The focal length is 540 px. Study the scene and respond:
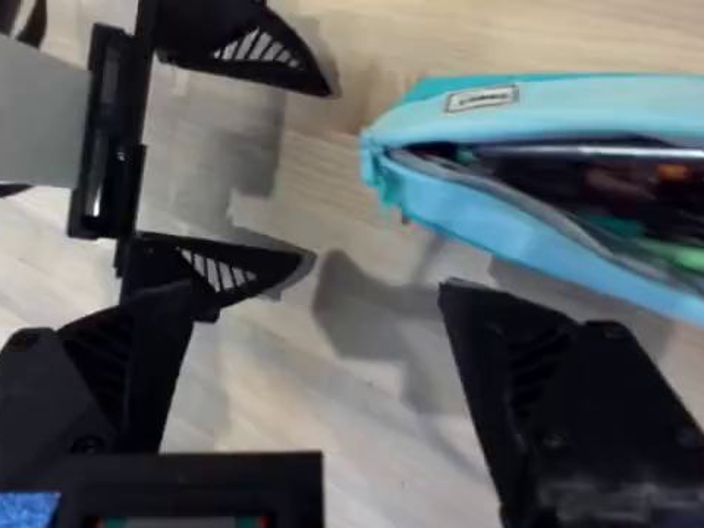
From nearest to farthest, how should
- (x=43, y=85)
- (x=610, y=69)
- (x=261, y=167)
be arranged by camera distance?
1. (x=43, y=85)
2. (x=610, y=69)
3. (x=261, y=167)

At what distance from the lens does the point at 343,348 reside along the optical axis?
0.334 metres

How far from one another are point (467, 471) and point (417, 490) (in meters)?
0.033

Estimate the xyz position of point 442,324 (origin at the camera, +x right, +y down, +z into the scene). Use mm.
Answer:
(51, 35, 311)

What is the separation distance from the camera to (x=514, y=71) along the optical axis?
28.8 centimetres

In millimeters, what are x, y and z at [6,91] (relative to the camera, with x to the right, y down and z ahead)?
(-132, -66, 195)

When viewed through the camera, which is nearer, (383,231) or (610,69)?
(610,69)

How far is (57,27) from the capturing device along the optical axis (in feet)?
1.307

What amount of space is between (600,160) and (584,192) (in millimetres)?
16

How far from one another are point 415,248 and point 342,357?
82 mm

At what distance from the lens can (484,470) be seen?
30.9 cm

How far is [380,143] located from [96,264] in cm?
26.7

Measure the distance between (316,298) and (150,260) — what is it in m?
0.110

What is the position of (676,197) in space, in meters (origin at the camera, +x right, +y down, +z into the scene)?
(0.138, -0.029, 0.239)

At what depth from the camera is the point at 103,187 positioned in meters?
0.245

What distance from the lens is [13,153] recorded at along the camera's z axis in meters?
0.202

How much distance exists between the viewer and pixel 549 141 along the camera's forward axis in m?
0.240

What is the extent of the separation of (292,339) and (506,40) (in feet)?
0.702

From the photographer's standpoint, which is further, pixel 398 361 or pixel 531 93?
pixel 398 361

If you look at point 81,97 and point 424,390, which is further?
point 424,390

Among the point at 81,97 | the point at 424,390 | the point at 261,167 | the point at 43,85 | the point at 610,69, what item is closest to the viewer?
the point at 43,85

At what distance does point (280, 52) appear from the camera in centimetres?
28.9

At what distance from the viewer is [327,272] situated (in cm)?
33.4
